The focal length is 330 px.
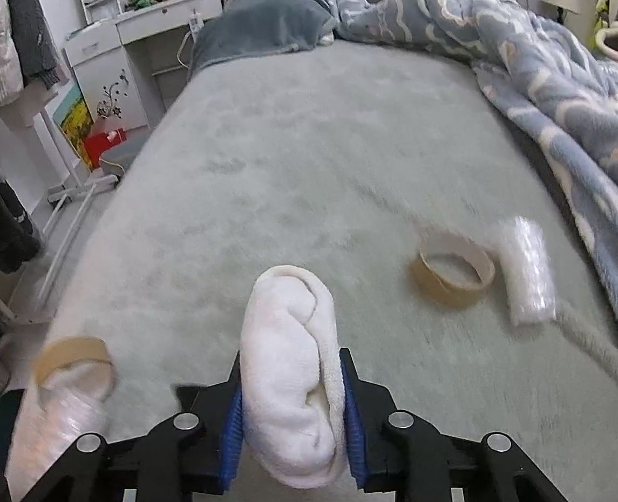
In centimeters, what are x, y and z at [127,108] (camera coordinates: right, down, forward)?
(-87.8, -71.8, 134.3)

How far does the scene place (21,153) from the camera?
897mm

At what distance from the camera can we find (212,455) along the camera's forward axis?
65 millimetres

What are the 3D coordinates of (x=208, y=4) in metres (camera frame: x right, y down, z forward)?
(-0.412, -1.070, 1.085)

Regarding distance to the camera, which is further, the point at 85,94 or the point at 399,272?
the point at 85,94

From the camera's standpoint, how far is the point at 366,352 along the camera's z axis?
17.2 centimetres

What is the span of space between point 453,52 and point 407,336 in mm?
761

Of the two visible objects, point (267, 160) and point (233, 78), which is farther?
point (233, 78)

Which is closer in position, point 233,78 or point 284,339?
point 284,339

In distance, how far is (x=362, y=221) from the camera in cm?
24.9

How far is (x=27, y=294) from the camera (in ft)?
2.557

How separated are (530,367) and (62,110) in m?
1.691

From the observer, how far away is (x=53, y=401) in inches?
4.83

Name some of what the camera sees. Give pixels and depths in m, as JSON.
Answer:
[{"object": "rack", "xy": [72, 193], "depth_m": 1.123}, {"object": "rolled white towel", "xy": [289, 367], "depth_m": 0.088}, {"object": "grey pillow", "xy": [262, 31], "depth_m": 0.751}]

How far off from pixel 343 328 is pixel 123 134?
1664 millimetres

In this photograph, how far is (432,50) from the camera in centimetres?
68.3

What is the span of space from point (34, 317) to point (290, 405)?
0.978m

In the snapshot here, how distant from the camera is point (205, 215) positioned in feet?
0.891
